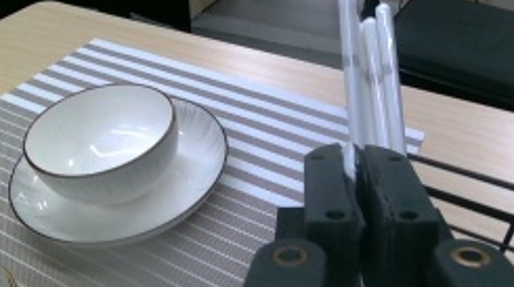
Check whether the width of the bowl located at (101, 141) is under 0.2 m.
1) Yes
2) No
1
